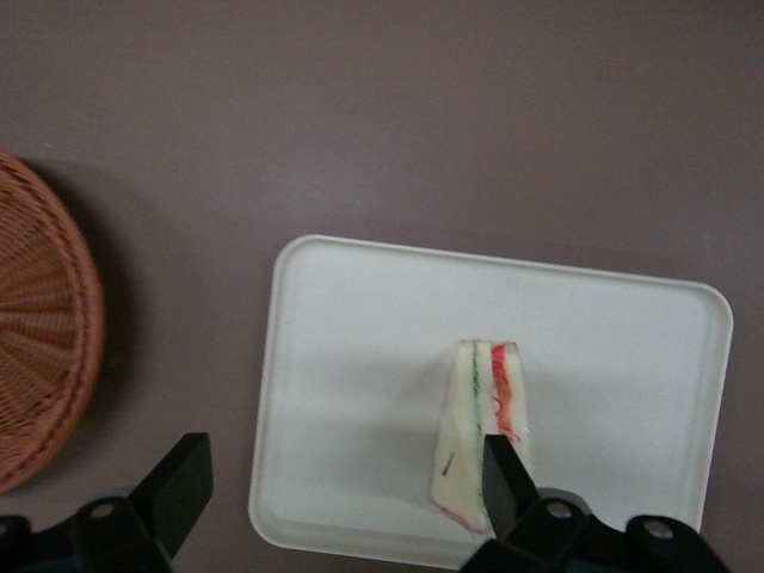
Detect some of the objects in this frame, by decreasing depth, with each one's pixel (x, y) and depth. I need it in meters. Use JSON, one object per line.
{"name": "white rectangular tray", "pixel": [624, 374], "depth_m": 0.383}
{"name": "sandwich", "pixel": [486, 390], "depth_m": 0.381}
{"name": "brown wicker basket", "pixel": [51, 301], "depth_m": 0.380}

